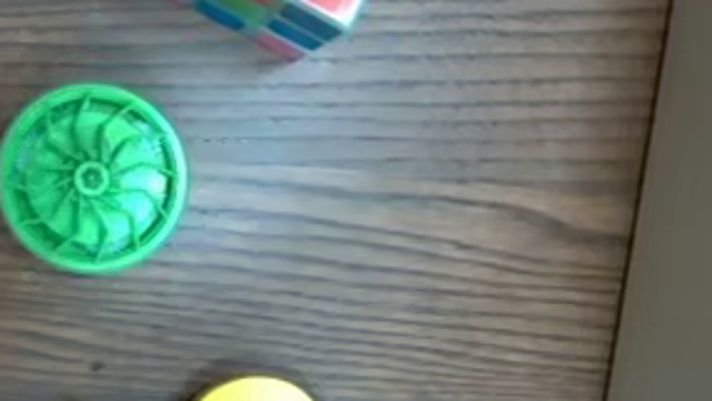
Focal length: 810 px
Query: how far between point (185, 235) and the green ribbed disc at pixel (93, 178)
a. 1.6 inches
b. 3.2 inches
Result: a. 1.6 inches
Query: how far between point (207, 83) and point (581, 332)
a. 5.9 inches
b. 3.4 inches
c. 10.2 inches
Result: a. 5.9 inches
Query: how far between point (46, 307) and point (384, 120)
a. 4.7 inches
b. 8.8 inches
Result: a. 4.7 inches
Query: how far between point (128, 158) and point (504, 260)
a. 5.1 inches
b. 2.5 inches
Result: a. 5.1 inches
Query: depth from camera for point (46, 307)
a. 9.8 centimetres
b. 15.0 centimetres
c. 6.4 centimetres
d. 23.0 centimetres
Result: d. 23.0 centimetres
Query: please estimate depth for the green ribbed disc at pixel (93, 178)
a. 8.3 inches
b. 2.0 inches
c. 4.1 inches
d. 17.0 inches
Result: a. 8.3 inches
